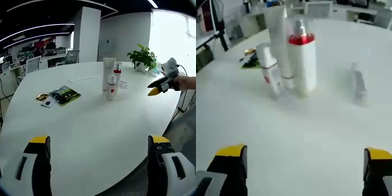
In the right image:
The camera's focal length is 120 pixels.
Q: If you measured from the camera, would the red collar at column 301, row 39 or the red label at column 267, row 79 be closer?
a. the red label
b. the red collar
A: b
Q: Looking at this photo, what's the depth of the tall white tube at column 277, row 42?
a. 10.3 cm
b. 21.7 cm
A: b
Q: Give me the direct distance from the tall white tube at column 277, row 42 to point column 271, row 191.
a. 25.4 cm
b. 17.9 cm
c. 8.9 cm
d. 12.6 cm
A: a
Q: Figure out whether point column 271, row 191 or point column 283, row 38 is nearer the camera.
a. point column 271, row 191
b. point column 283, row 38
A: a
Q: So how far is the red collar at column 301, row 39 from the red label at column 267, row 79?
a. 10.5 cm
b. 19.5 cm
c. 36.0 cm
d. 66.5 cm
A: a
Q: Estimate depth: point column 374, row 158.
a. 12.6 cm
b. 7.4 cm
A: b
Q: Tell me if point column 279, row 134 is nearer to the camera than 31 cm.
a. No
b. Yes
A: b
